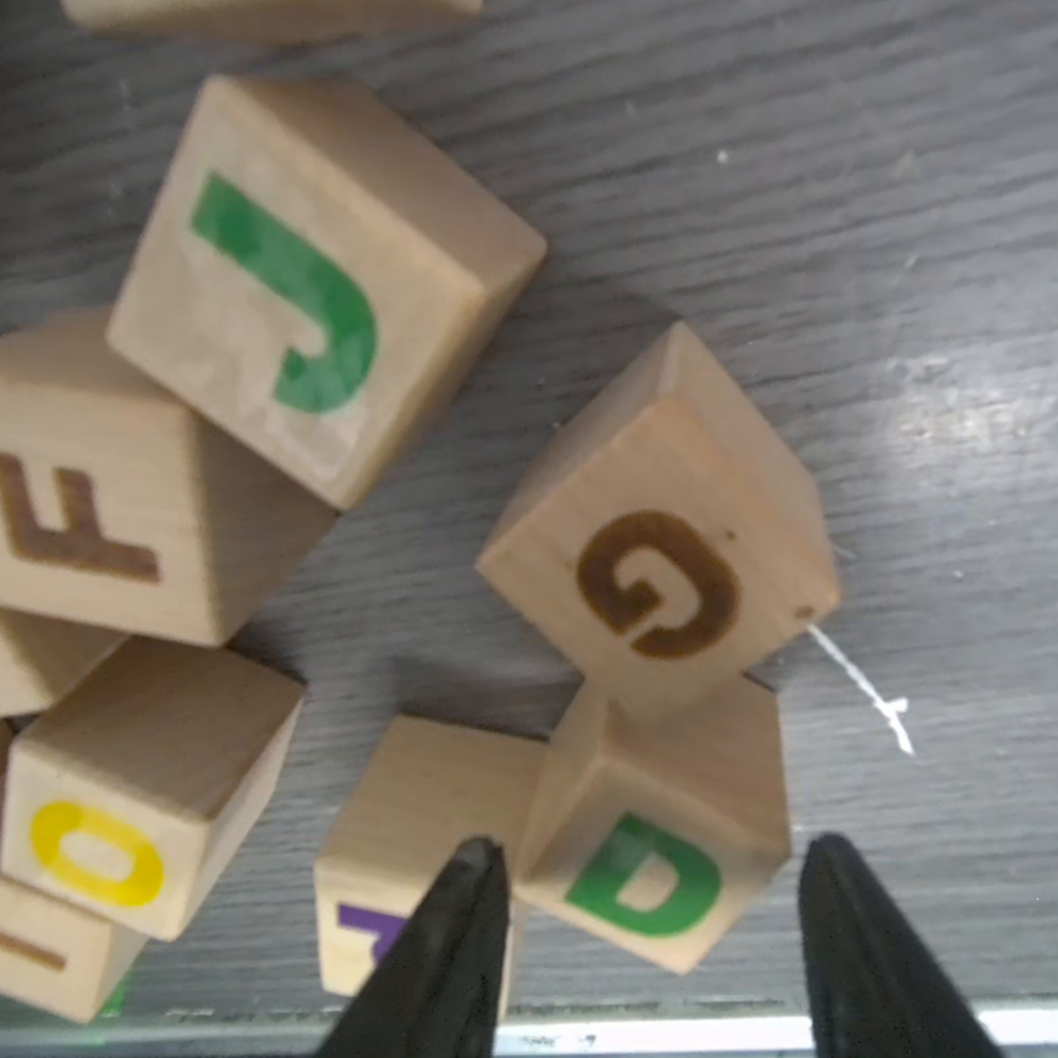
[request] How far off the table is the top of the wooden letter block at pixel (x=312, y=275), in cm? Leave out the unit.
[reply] 2.9
